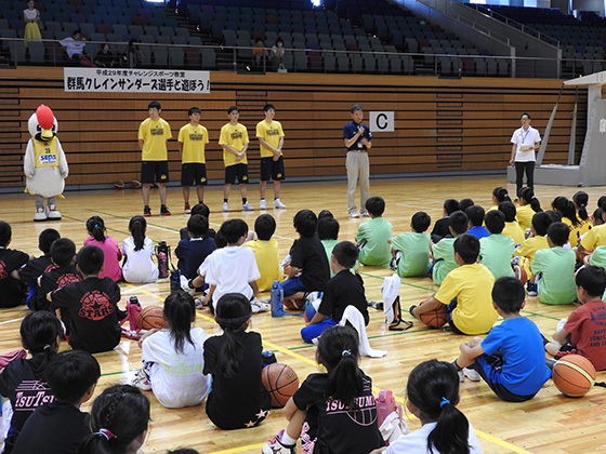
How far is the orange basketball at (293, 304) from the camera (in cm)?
618.8
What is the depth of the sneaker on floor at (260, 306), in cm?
614.3
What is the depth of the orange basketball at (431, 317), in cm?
548.0
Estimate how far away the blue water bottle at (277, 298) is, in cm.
600.8
